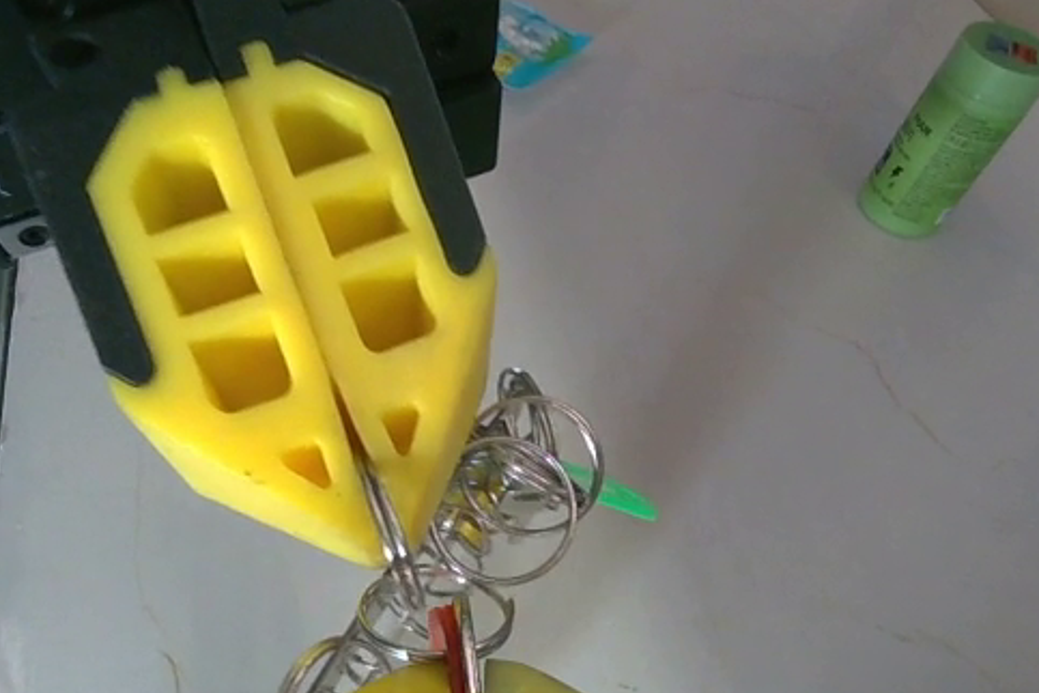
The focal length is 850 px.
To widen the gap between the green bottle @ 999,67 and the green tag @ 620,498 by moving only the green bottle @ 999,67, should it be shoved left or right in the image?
right

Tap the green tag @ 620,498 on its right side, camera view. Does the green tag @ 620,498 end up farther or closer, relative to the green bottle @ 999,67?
farther

